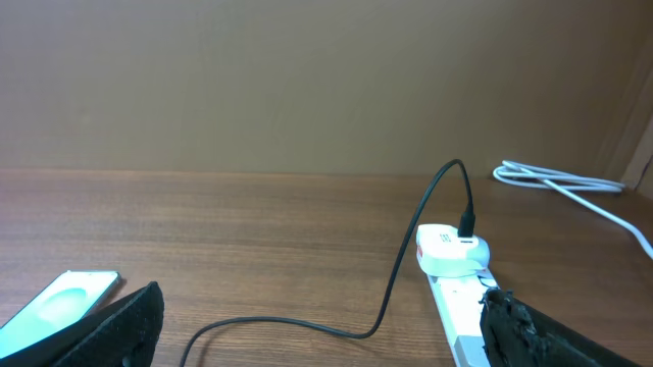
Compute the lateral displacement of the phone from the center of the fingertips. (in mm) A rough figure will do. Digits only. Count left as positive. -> 258
